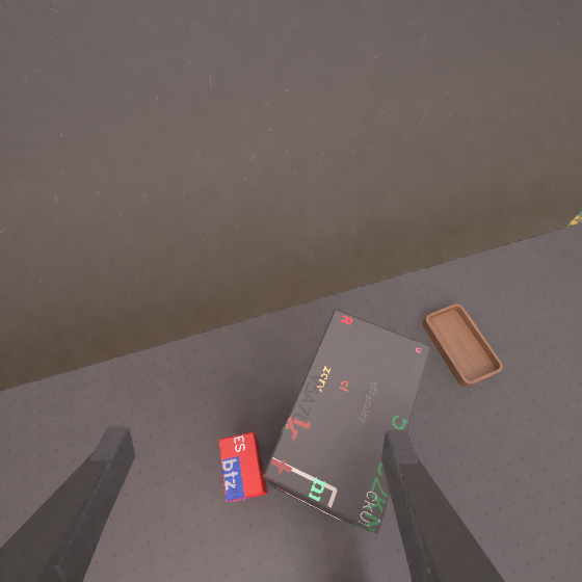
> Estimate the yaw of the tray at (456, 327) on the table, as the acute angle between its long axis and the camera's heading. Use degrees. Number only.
23
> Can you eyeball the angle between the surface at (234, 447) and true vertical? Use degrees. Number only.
90
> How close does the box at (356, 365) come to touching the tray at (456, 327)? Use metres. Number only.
0.089
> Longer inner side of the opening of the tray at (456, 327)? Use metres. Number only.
0.064
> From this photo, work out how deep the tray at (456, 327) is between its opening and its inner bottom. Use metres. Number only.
0.008
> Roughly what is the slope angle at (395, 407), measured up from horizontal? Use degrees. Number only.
0
